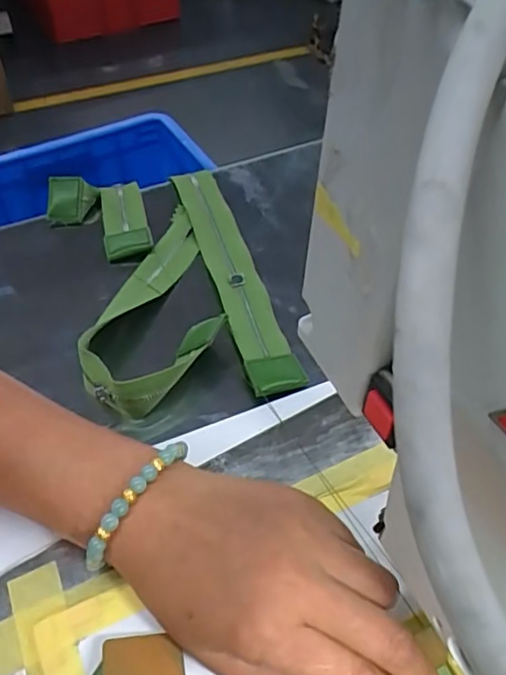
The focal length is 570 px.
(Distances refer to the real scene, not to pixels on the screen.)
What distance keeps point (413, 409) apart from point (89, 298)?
339 mm

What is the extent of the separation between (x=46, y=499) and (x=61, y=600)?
0.172 feet

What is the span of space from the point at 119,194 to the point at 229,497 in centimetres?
30.3

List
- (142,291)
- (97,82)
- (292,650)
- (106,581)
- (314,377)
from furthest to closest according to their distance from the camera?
(97,82) > (142,291) > (314,377) > (106,581) > (292,650)

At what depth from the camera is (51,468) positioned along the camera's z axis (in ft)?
0.84

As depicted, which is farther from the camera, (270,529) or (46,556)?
(46,556)

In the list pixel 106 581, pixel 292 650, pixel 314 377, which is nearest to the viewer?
pixel 292 650

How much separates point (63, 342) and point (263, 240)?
0.16 m

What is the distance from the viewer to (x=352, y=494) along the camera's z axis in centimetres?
30.4

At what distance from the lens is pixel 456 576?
0.269 ft

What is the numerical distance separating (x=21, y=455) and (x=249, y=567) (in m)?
0.12

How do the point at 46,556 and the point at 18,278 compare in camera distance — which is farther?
the point at 18,278

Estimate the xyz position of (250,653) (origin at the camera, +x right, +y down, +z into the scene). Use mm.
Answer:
(-1, 115, 206)

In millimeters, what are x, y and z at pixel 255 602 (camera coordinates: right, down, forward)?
(1, 97, 208)

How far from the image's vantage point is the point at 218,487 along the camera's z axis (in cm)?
25.1

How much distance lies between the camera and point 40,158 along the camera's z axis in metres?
0.82

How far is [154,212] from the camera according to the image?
45.2 cm

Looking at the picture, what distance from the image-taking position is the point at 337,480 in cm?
30.7

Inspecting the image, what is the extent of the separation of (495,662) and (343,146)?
115 mm

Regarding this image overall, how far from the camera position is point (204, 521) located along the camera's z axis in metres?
0.24

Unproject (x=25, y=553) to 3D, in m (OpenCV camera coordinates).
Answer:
(-0.114, 0.108, 0.280)

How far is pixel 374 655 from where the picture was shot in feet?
0.69
